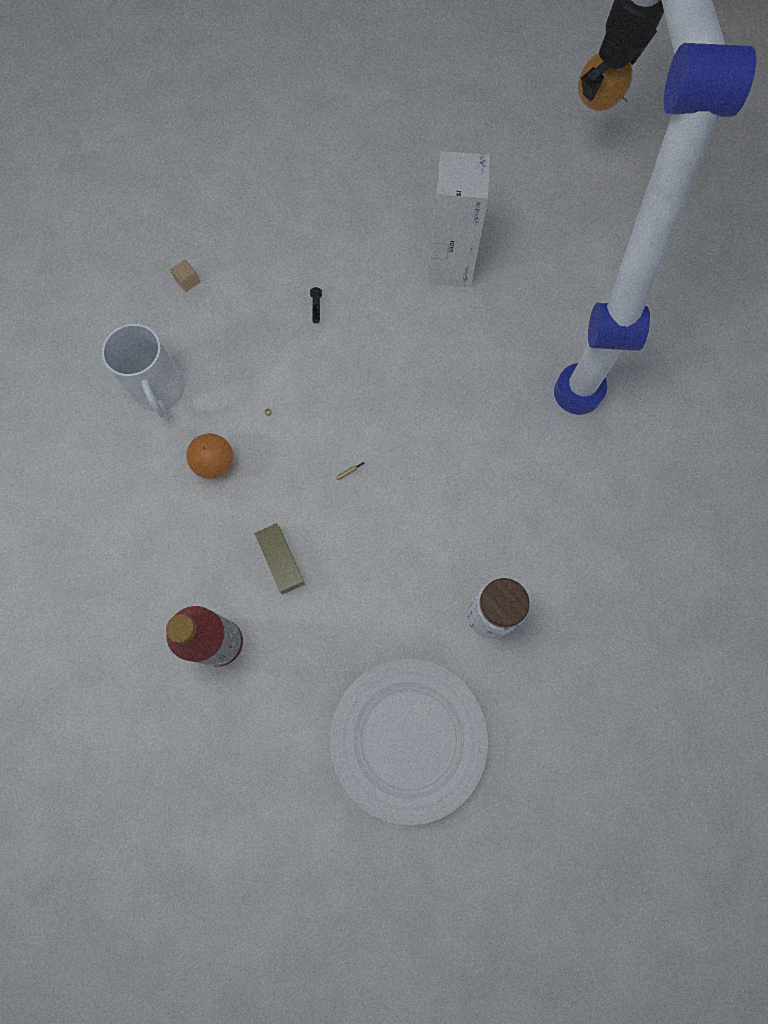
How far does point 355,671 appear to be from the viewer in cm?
90.3

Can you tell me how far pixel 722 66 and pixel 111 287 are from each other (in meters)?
0.874

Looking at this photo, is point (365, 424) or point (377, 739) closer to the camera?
point (377, 739)

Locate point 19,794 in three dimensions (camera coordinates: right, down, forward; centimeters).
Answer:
(-46.8, 36.3, 86.4)

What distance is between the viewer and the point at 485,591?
0.802 meters

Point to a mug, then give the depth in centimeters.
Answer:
[137, 355], 98.7 centimeters

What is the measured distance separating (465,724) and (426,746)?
2.29 inches

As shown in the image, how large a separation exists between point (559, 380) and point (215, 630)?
59.5cm

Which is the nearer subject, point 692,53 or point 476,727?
point 692,53

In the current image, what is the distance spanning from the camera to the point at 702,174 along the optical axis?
3.675ft

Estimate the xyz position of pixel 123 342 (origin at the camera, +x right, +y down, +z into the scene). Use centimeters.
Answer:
(-36.6, -23.8, 94.6)

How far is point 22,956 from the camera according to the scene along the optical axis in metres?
0.814

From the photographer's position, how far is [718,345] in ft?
3.390

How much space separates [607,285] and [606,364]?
253mm

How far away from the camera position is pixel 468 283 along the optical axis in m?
1.054

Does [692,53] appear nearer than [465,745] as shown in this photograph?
Yes

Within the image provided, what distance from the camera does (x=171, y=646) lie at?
0.781 meters

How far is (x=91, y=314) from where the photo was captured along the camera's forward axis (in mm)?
1056

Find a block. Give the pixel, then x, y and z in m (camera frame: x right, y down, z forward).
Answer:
[279,558], at (-0.143, 0.064, 0.921)
